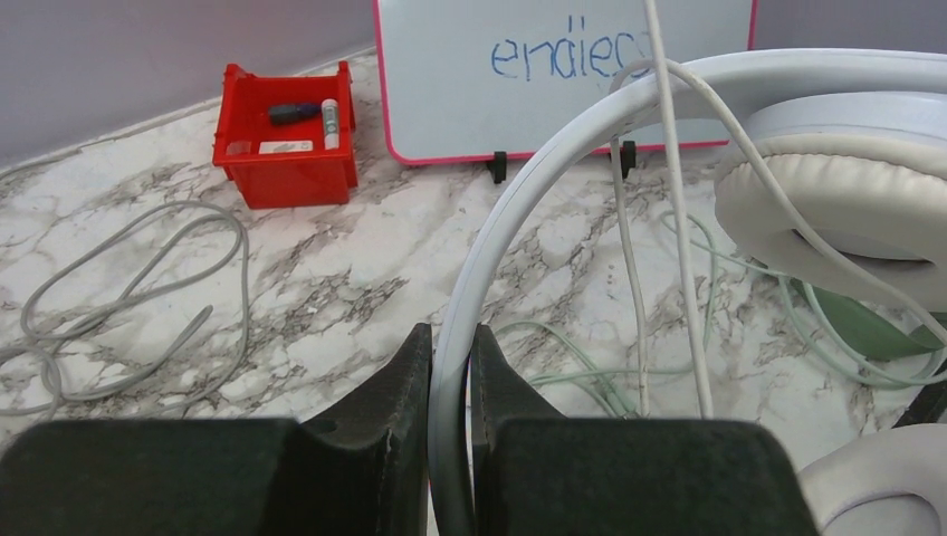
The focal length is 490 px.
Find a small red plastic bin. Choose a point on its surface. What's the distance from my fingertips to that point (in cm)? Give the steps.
Where the fingertips would meet: pixel (454, 334), depth ~ 14.9 cm
Small red plastic bin: pixel (304, 178), depth ~ 46.6 cm
Forward = object depth - fingertip depth = 46.6 - 14.9 = 31.7 cm
Right of the fingertips ~ -16.1 cm
Down from the fingertips ~ -11.1 cm
Distance = sqrt(forward**2 + right**2 + down**2) = sqrt(31.7**2 + (-16.1)**2 + (-11.1)**2) = 37.2 cm
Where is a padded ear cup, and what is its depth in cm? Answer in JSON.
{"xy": [862, 183], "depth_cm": 11.3}
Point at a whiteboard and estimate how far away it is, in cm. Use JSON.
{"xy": [498, 66], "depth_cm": 50.6}
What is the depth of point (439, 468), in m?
0.109
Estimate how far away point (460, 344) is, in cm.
11.6
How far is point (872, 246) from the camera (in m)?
0.127
